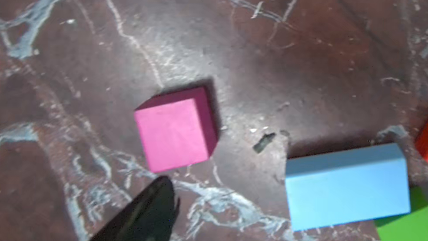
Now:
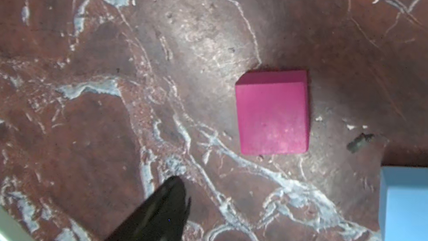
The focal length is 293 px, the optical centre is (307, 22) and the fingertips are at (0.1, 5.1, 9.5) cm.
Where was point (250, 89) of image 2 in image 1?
[150, 113]
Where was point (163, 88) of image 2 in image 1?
[76, 125]
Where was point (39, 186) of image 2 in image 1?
out of view
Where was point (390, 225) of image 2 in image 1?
[293, 211]
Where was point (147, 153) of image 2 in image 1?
[71, 189]
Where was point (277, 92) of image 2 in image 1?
[175, 112]
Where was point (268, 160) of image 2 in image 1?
[184, 173]
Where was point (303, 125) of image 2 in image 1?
[203, 137]
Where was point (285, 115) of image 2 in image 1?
[183, 131]
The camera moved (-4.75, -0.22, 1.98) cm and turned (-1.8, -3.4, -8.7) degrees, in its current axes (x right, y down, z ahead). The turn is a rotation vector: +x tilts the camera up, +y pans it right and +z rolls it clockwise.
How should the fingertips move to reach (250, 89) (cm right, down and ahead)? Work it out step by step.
Same point in image 1: (150, 113)
Lens distortion: small
With the camera's turn undone = (150, 113) rotated by (1.8, 3.4, 8.7) degrees = (162, 78)
Shift in x = 162 - 250 = -88 px
Pixels from centre = 162 - 307 = -145 px
Depth = (focal length * move right - pixels from centre * move ahead) / shift = (293 * (-4.75) - (-145) * 1.98) / (-88) = (-1391.75 - (-287.1)) / (-88) = -1104.65 / (-88) = 12.6 cm
Right of the camera ~ -2.4 cm
Down from the camera ~ 2.7 cm
From the fingertips = (right, down, depth) - fingertips = (-2.4, 2.7, 12.6) - (0.1, 5.1, 9.5) = (-2.5, -2.4, 3.1) cm
Would the fingertips close on that exact spot? no
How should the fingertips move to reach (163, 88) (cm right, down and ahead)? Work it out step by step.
Same point in image 1: (76, 125)
Lens distortion: small
With the camera's turn undone = (76, 125) rotated by (1.8, 3.4, 8.7) degrees = (93, 78)
Shift in x = 93 - 163 = -70 px
Pixels from centre = 93 - 307 = -214 px
Depth = (focal length * move right - pixels from centre * move ahead) / shift = (293 * (-4.75) - (-214) * 1.98) / (-70) = (-1391.75 - (-423.72)) / (-70) = -968.03 / (-70) = 13.8 cm
Right of the camera ~ -6.8 cm
Down from the camera ~ 2.9 cm
From the fingertips = (right, down, depth) - fingertips = (-6.8, 2.9, 13.8) - (0.1, 5.1, 9.5) = (-6.9, -2.2, 4.3) cm
Would the fingertips close on that exact spot? no
